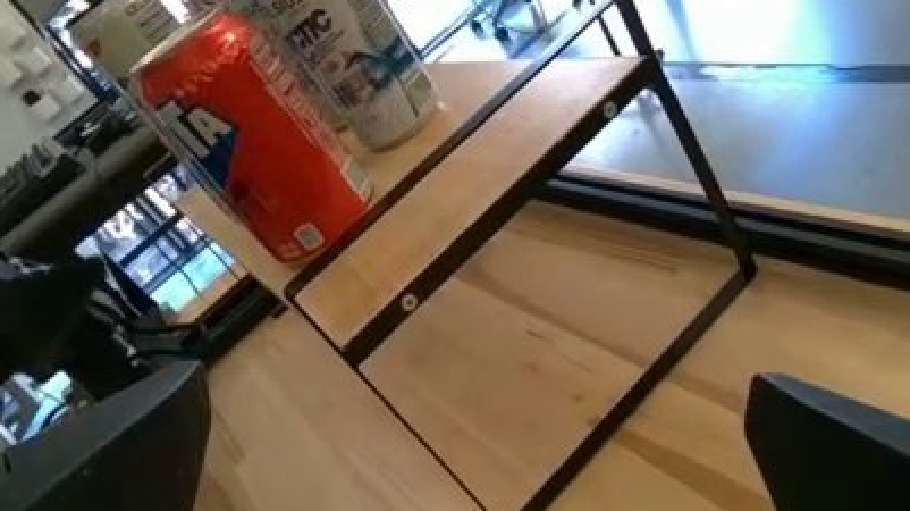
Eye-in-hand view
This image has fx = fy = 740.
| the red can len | 4.7 inches. |
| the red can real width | 2.6 inches. |
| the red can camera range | 12.8 inches. |
